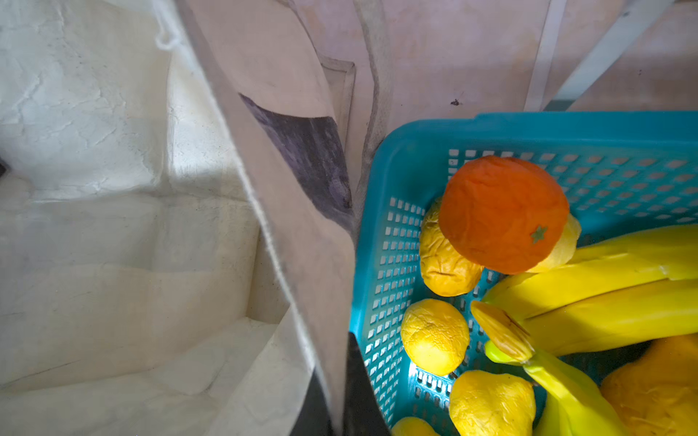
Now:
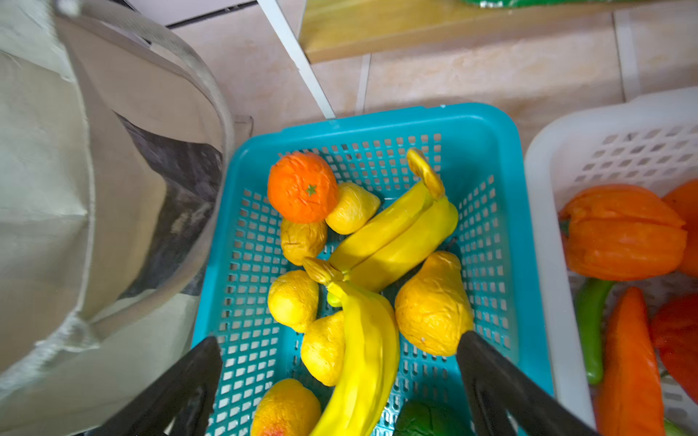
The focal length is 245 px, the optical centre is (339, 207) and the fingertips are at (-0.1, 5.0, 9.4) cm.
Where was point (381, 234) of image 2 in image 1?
[591, 284]
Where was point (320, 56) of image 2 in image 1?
out of view
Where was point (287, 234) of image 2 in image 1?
[437, 259]
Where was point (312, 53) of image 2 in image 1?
out of view
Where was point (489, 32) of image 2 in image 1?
out of view
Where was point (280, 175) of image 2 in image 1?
[490, 205]
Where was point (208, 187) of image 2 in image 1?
[340, 186]
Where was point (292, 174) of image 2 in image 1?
[515, 209]
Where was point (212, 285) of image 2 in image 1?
[357, 327]
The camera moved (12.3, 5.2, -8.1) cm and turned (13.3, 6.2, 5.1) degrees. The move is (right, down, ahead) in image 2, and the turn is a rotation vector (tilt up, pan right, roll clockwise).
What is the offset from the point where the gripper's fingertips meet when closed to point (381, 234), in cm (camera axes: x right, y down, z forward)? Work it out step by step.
Same point in image 1: (591, 284)
Lens distortion: small
Corrected for the turn = (591, 284) rotated by (-13.3, -6.2, -5.1) degrees = (569, 318)
Parallax in x = 569 - 381 = 188 px
Pixels from centre = 569 - 339 = 230 px
Depth = (focal length · move right - pixels from centre · move ahead) / parallax = (245 · 12.3 - 230 · (-8.1)) / 188 = (3013.5 - (-1863)) / 188 = 4876.5 / 188 = 25.9 cm
Right of the camera ≈ 4.5 cm
Down from the camera ≈ 2.7 cm
Offset = (right, down, depth) - fingertips = (4.5, 2.7, 25.9) - (-0.1, 5.0, 9.4) = (4.6, -2.3, 16.5) cm
Between the fingers? no
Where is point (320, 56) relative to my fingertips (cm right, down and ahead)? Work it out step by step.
Same point in image 1: out of view, so can't triangulate
Depth by eye ≈ 18.6 cm
Right of the camera ≈ -1.4 cm
Down from the camera ≈ -10.7 cm
Offset = (right, down, depth) - fingertips = (-1.4, -10.7, 18.6) - (-0.1, 5.0, 9.4) = (-1.3, -15.7, 9.2) cm
Between the fingers? no
